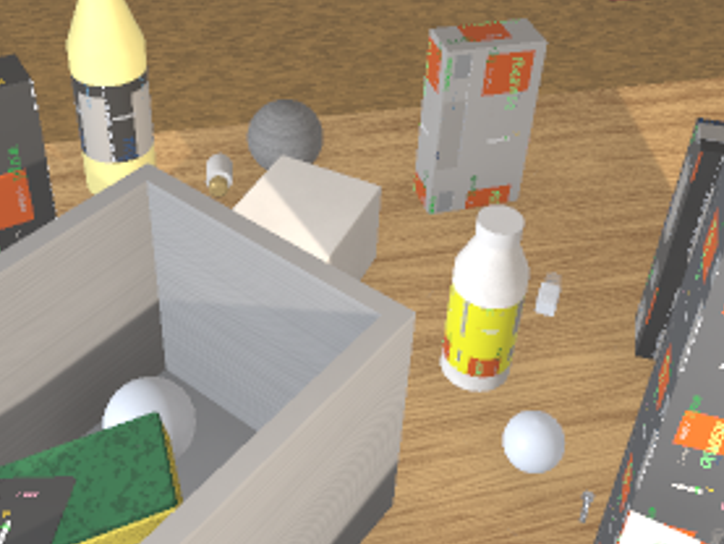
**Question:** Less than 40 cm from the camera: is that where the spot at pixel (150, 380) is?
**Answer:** nope

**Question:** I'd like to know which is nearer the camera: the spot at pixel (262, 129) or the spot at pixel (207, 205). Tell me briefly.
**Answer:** Closer: the spot at pixel (207, 205)

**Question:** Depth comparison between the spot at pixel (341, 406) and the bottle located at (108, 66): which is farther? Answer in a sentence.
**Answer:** That's the bottle located at (108, 66).

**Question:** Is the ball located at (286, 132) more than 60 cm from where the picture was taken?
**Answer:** yep

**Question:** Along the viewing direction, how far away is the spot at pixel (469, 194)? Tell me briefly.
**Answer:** Close to 84.4 cm.

